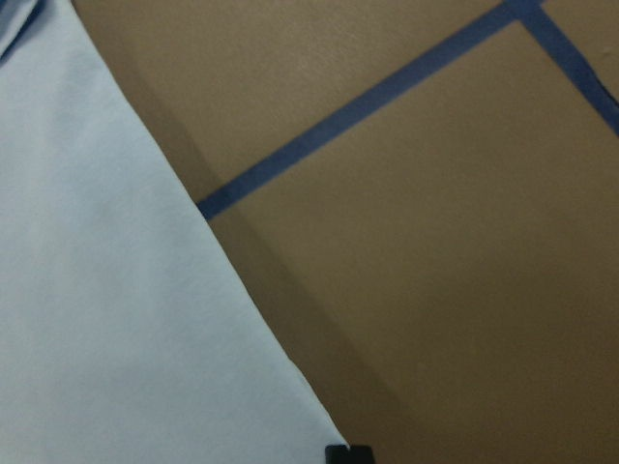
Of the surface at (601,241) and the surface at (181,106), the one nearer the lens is the surface at (601,241).
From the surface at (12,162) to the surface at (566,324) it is 0.25 m.
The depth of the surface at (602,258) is 0.16 m.
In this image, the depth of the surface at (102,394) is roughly 0.19 m.
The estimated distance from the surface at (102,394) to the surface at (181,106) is 0.13 m.
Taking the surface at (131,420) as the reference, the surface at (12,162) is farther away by 0.03 m.
